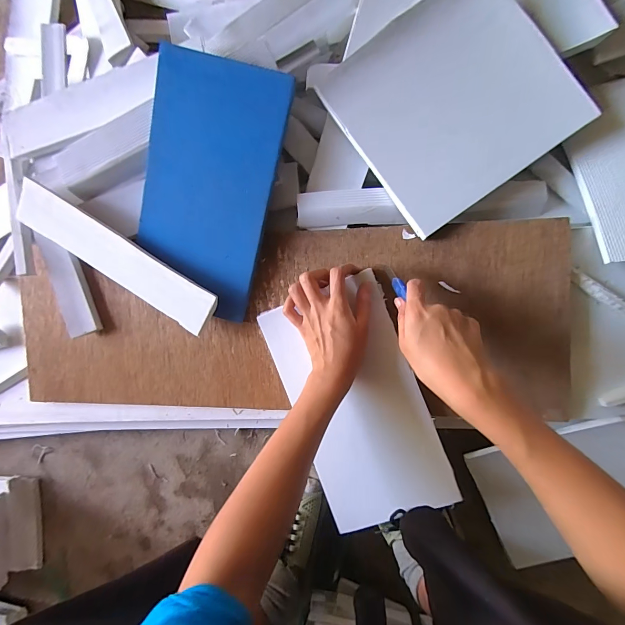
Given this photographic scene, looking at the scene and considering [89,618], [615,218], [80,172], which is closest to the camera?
[89,618]

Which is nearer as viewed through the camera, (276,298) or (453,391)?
(453,391)

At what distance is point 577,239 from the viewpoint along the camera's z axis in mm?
391

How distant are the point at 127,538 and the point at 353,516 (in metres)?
0.409

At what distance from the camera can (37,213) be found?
43.4cm

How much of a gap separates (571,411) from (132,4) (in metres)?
0.858

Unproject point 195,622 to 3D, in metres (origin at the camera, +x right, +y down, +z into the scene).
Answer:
(-0.072, 0.192, 0.211)

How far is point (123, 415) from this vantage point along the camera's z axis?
0.477 metres

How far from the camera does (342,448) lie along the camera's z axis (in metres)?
0.419

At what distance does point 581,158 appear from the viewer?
0.386m

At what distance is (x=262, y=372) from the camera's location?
1.439 ft

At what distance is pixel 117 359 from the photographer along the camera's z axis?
1.529 ft

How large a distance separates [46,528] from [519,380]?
30.62 inches

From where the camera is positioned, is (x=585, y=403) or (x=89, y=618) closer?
(x=89, y=618)

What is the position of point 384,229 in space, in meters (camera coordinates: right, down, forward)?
(0.086, -0.099, 0.406)

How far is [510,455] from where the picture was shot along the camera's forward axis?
26.3 centimetres

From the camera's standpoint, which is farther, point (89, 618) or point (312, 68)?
point (312, 68)

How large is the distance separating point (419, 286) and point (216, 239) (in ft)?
0.801

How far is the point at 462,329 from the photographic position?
12.35 inches

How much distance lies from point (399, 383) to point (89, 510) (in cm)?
56.9

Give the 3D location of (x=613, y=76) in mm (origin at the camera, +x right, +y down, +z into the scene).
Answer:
(357, -280, 403)

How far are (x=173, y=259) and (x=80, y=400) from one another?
0.826 feet

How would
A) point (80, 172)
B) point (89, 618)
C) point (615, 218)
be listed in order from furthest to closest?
point (80, 172) > point (615, 218) > point (89, 618)
